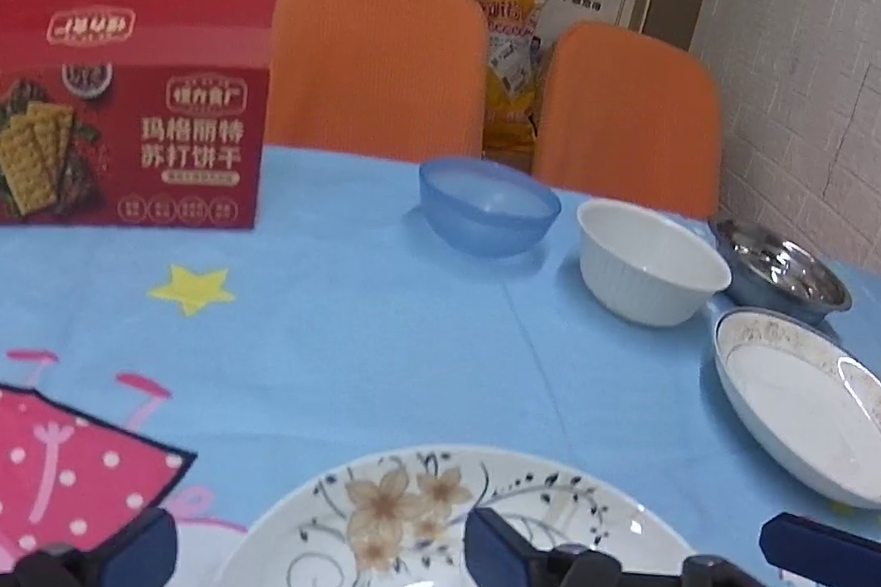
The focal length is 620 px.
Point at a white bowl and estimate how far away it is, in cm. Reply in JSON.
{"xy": [666, 283], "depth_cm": 32.5}
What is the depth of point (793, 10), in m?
0.80
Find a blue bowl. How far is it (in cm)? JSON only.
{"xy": [504, 227], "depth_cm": 36.7}
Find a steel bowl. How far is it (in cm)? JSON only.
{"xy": [767, 283], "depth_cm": 37.4}
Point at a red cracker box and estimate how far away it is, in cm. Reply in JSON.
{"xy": [99, 107], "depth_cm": 32.0}
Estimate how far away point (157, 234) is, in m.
0.37
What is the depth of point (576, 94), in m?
0.87
